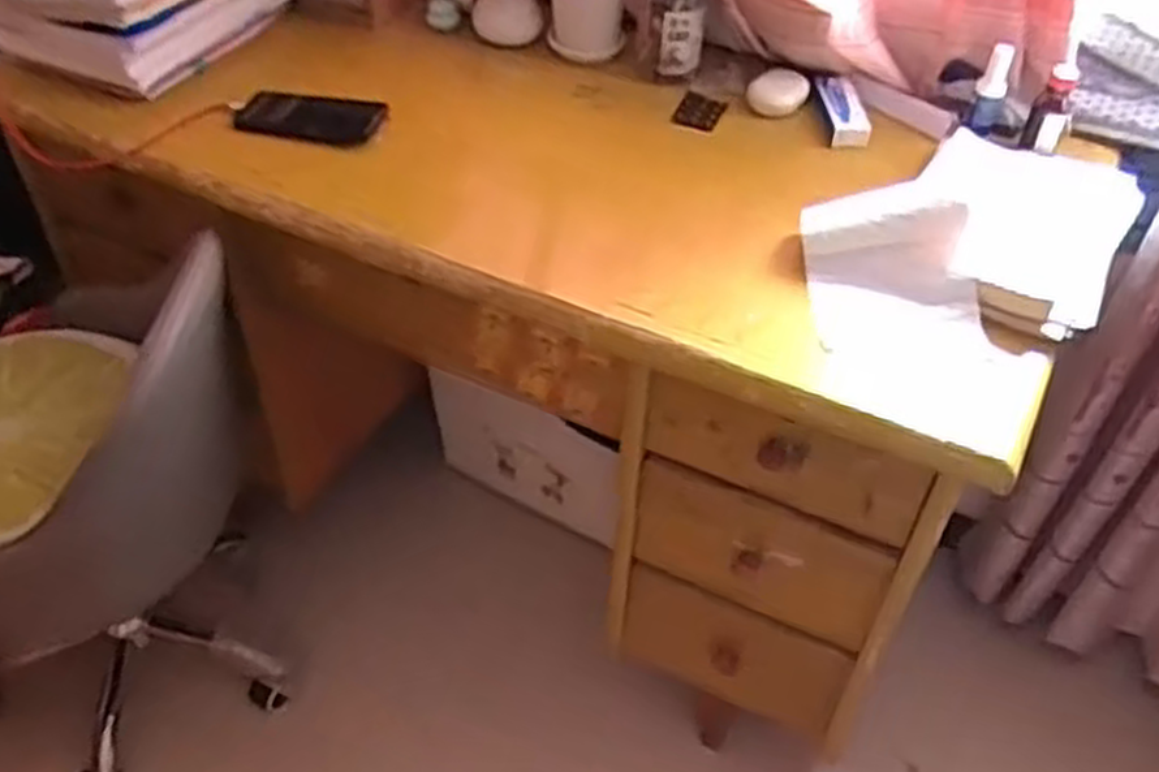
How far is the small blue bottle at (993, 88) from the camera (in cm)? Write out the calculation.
Endpoints: (1002, 41), (982, 135)
Physical size ≈ 11.4 cm
Size in the image = sqrt((1002 - 982)^2 + (135 - 41)^2) = 96 px
Focal length ≈ 1010 px
Depth = focal length * physical size / size in the image = 1010 * 11.4 / 96 = 119.9 cm
